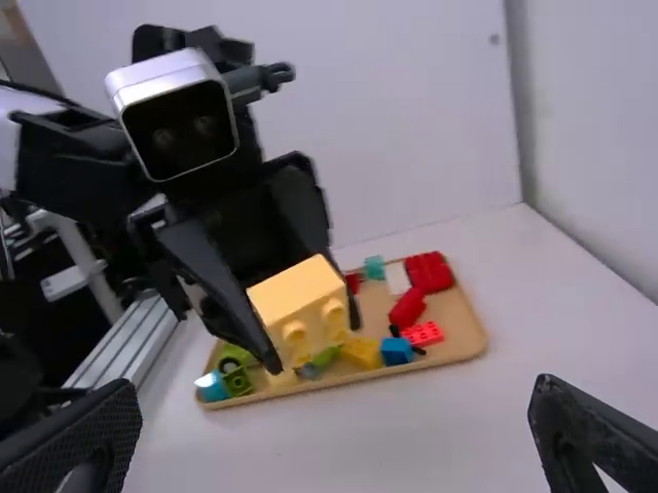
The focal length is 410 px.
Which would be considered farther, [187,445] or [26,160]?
[187,445]

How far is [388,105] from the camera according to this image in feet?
2.361

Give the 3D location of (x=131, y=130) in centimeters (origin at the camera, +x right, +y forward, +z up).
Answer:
(-7.8, 15.7, 4.7)

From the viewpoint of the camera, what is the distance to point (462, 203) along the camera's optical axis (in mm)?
796

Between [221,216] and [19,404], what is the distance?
0.346m

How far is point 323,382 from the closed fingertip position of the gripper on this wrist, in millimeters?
408

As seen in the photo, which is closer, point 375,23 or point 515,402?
point 515,402

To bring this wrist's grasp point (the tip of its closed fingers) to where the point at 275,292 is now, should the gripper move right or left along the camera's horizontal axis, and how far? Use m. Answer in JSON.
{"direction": "left", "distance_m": 0.021}

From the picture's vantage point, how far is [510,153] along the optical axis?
0.757 meters

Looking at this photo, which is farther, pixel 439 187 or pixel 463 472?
pixel 439 187

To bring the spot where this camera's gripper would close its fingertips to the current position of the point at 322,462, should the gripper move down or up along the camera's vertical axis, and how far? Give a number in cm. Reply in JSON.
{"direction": "down", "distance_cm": 17.5}

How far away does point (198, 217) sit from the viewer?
7.57 inches

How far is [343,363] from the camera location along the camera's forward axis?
515 mm

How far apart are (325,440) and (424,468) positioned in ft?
0.352

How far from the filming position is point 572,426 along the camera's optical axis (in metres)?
0.078

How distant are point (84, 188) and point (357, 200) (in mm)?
582

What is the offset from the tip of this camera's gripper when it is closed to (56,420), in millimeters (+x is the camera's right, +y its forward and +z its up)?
(-50, -24, 4)

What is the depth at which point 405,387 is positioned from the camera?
0.455 metres

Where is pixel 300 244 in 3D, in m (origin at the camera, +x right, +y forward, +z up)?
(-0.014, 0.188, 0.003)

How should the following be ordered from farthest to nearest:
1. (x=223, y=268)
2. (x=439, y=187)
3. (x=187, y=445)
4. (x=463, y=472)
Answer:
(x=439, y=187), (x=187, y=445), (x=463, y=472), (x=223, y=268)

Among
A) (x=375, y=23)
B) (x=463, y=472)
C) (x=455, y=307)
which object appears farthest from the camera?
(x=375, y=23)

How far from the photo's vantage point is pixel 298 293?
149mm

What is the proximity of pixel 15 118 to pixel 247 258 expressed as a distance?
169 mm

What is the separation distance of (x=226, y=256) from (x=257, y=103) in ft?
1.883

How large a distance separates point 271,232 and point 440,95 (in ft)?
1.983

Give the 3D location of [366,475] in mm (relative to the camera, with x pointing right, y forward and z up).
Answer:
(34, 373, -208)

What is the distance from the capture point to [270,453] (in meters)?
0.424
